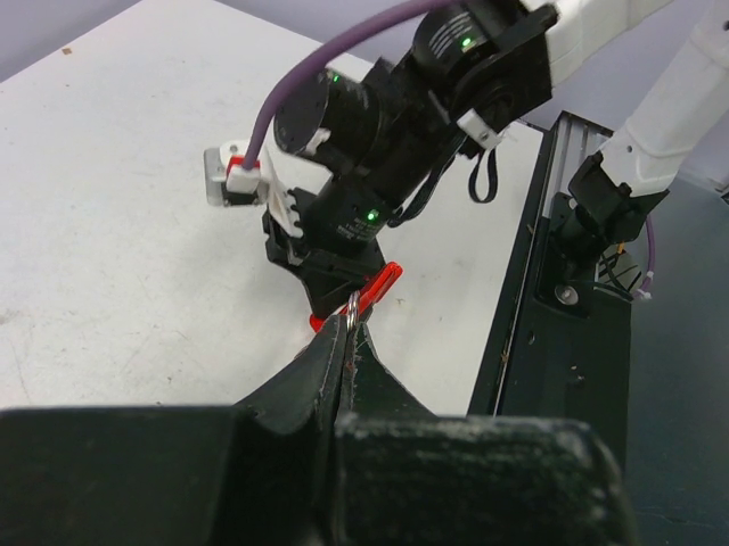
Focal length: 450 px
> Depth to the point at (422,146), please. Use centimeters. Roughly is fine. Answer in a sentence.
The distance between the camera and the point at (422,146) comes out to 29cm.
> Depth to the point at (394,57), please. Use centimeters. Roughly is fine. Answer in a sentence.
The distance between the camera and the point at (394,57) comes out to 78cm.
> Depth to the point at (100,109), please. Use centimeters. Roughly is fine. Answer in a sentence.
The distance between the camera and the point at (100,109) comes out to 58cm.
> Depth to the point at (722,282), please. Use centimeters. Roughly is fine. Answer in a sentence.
The distance between the camera and the point at (722,282) comes out to 61cm.
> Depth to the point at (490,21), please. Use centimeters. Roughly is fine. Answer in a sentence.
The distance between the camera and the point at (490,21) comes out to 25cm.
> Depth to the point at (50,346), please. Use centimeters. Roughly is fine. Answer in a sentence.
The distance between the camera and the point at (50,346) comes out to 41cm.
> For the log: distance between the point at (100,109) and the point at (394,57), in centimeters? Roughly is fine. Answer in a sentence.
The point at (100,109) and the point at (394,57) sit about 48cm from each other.
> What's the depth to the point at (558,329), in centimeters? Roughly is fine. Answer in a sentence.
From the lens, the point at (558,329) is about 52cm away.
